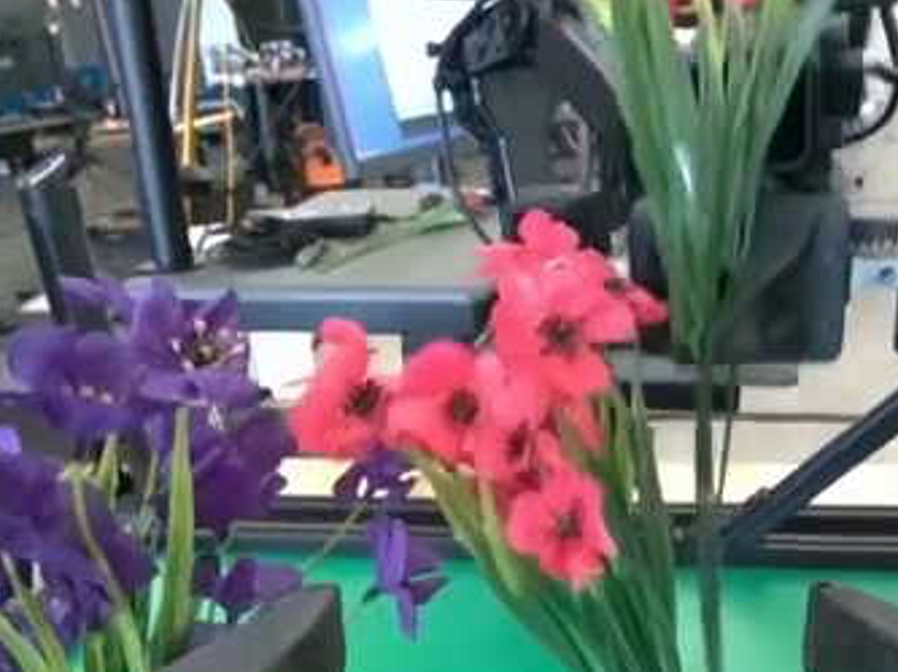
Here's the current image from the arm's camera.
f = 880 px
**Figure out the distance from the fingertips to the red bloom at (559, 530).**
4.9 inches

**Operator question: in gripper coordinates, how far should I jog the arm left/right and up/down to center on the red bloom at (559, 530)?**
0.2 inches right, then 1.5 inches down

